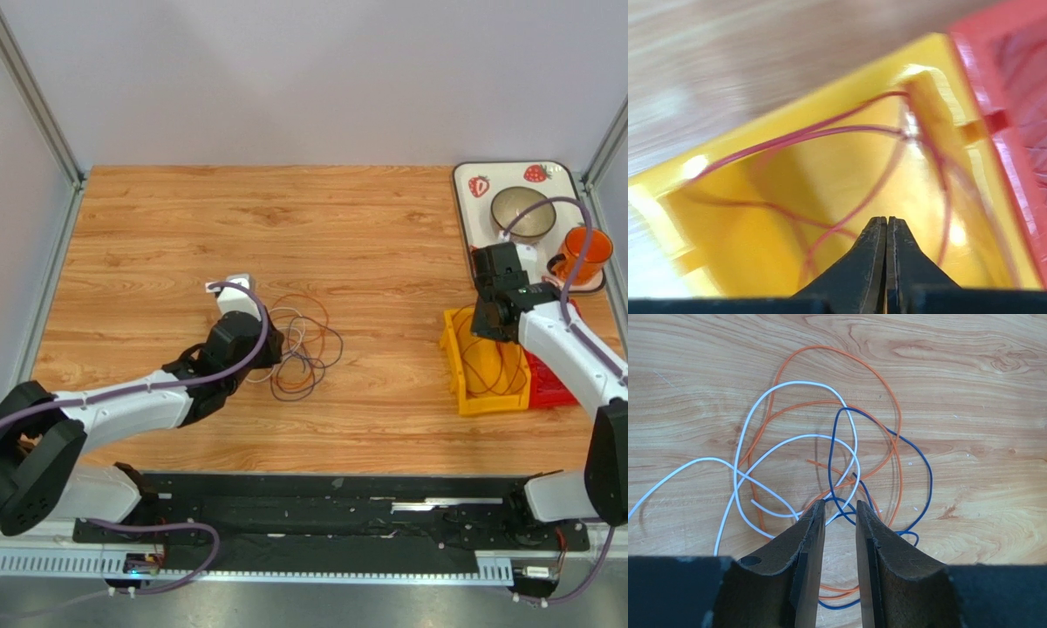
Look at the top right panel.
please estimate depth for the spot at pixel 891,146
21.1 cm
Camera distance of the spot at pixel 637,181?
14.1 cm
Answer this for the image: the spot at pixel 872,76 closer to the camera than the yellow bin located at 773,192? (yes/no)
yes
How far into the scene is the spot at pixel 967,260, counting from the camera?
22.4 cm
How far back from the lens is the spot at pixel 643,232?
23.1 cm
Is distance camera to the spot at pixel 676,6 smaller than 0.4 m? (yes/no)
yes
